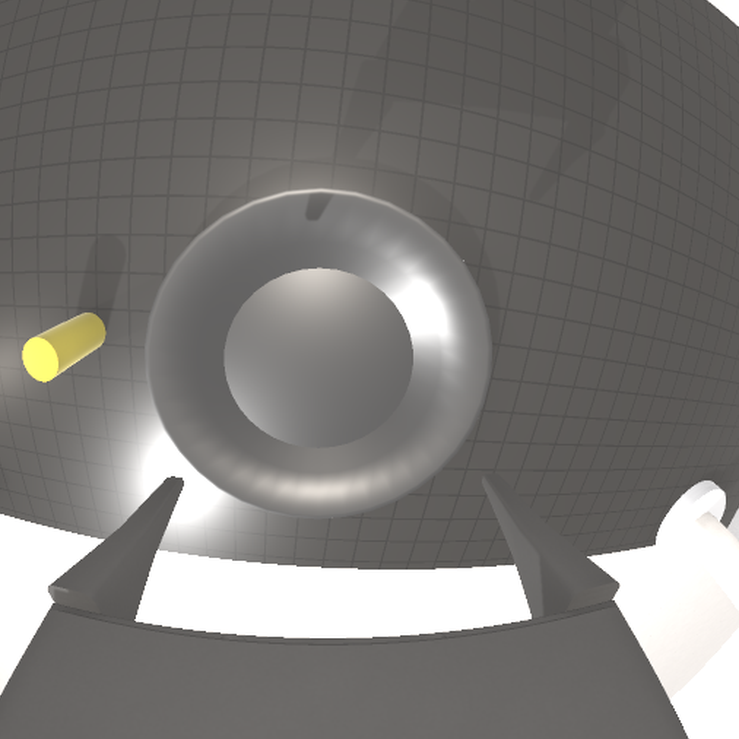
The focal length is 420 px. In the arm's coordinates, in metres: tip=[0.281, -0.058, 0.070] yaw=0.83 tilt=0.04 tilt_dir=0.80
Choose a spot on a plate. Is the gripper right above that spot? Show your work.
Plate: at (319, 354)
Spot straight below the gripper: (323, 365)
Gap right in the image ≈ -0.002 m
Gap up in the image ≈ 0.006 m
Image right, in the arm's axes = (cos(yaw), sin(yaw)) = (cos(0.83), sin(0.83)) = (0.675, 0.738)
Image up, in the arm's axes = (-sin(yaw), cos(yaw)) = (-0.738, 0.675)
Move = gap right * image right + gap up * image up = -0.002 * (0.675, 0.738) + 0.006 * (-0.738, 0.675) = (-0.006, 0.003) m
New position = tip + move = (0.281, -0.058) + (-0.006, 0.003) = (0.275, -0.055) m
Distance to move = sqrt((-0.006)^2 + 0.003^2) = 0.007 m
Lined up (within 0.02 m)? 0.007 < 0.02, so yes
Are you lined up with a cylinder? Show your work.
Cylinder: at (63, 346)
Spot straight below the gripper: (323, 365)
Gap right in the image ≈ -0.126 m
Gap up in the image ≈ 0.028 m
Image right, in the arm's axes = (cos(yaw), sin(yaw)) = (cos(0.83), sin(0.83)) = (0.675, 0.738)
Image up, in the arm's axes = (-sin(yaw), cos(yaw)) = (-0.738, 0.675)
Move = gap right * image right + gap up * image up = -0.126 * (0.675, 0.738) + 0.028 * (-0.738, 0.675) = (-0.106, -0.074) m
New position = tip + move = (0.281, -0.058) + (-0.106, -0.074) = (0.175, -0.132) m
Distance to move = sqrt((-0.106)^2 + (-0.074)^2) = 0.129 m
Lined up (within 0.02 m)? 0.129 >= 0.02, so no
